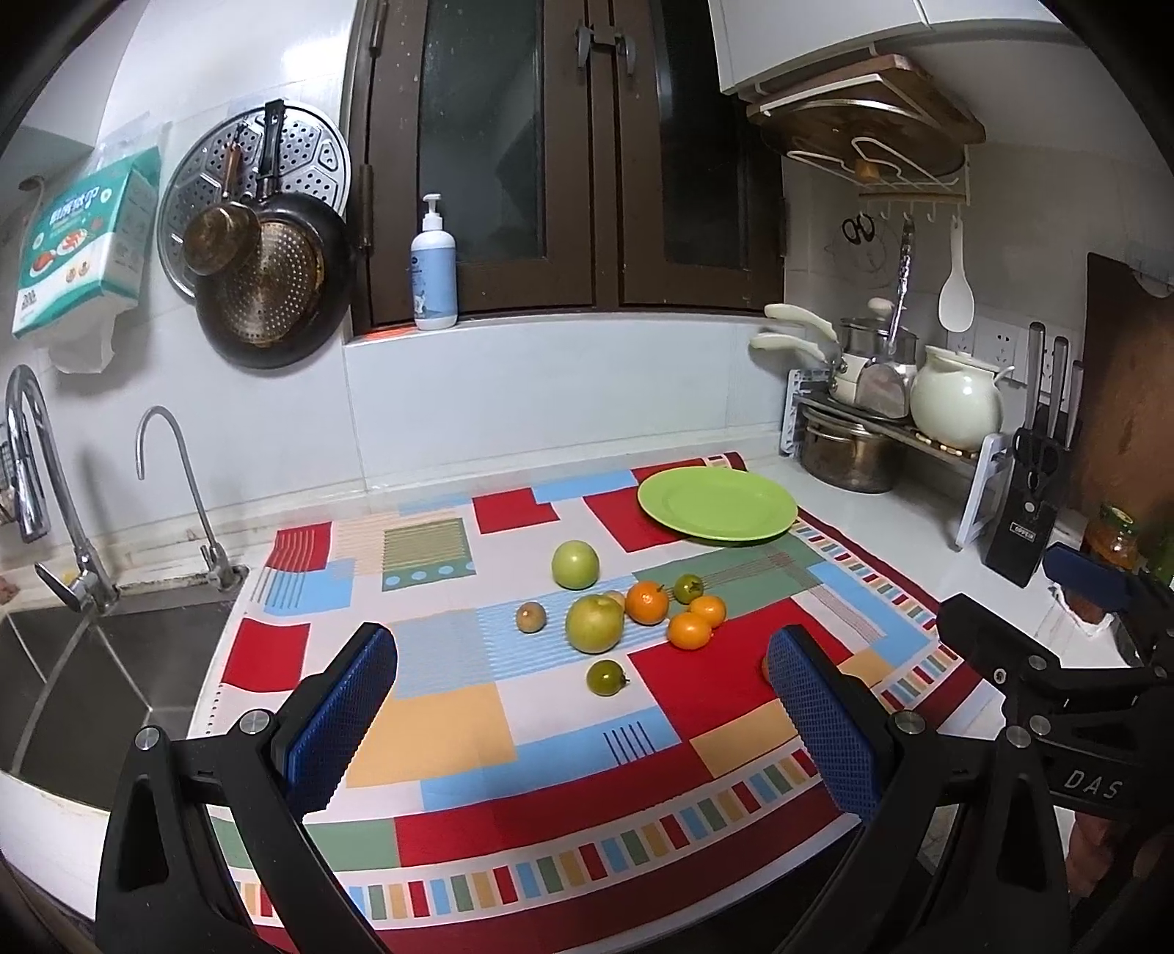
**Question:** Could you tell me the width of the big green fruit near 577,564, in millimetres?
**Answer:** 47mm.

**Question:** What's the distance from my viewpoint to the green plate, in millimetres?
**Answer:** 609mm.

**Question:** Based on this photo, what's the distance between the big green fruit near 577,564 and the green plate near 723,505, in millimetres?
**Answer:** 271mm.

